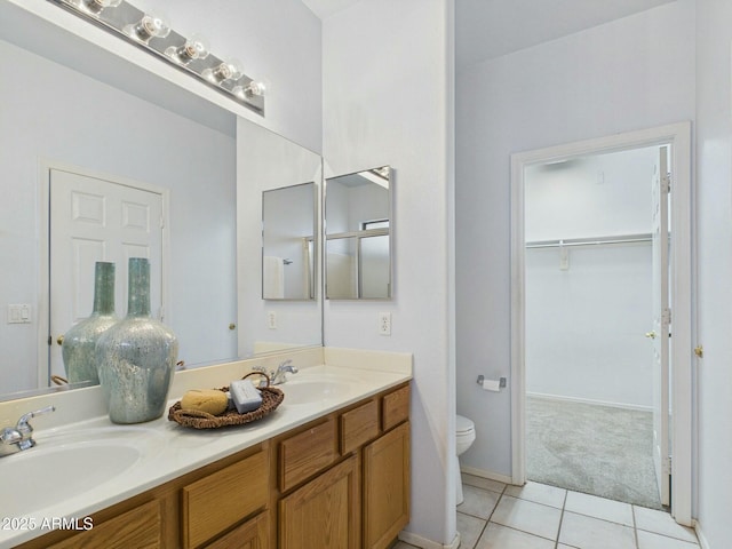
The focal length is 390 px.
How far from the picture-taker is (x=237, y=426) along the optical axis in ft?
3.79

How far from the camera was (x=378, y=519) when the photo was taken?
5.39 ft

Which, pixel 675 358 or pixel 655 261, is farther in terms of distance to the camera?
pixel 655 261

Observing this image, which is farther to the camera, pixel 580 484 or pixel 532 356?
pixel 532 356

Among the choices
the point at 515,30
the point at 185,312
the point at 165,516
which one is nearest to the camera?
the point at 165,516

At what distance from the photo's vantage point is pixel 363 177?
2.08 meters

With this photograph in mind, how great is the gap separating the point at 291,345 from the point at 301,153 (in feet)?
3.44

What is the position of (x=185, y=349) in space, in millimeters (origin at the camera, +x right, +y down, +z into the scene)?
(-711, 296, 1534)

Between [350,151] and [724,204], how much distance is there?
66.5 inches

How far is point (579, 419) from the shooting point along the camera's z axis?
147 inches

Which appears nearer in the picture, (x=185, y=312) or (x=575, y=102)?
(x=185, y=312)

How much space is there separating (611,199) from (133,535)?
4.72m

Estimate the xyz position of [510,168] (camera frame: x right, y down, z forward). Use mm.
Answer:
(974, -713, 2617)

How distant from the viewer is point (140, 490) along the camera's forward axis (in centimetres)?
80

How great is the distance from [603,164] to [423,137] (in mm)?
3208

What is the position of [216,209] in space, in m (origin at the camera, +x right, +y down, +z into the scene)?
(-0.65, -0.28, 1.70)

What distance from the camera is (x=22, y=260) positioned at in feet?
3.72

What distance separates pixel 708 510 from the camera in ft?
5.92

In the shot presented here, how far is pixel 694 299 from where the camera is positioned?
204 cm

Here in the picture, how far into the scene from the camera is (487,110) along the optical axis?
8.93 feet

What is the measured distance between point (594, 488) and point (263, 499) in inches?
89.1

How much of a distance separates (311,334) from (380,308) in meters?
0.43

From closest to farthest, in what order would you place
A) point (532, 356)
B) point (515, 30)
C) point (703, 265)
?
point (703, 265) → point (515, 30) → point (532, 356)
